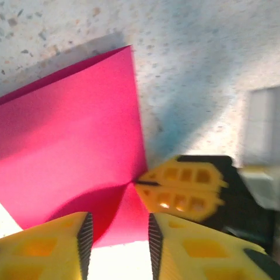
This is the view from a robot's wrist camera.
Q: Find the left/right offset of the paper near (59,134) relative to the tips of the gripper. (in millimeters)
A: Should be 32 millimeters to the left.
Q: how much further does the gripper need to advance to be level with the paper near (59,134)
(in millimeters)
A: Around 40 millimeters forward.
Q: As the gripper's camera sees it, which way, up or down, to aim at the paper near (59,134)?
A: Go up to aim at the paper near (59,134).
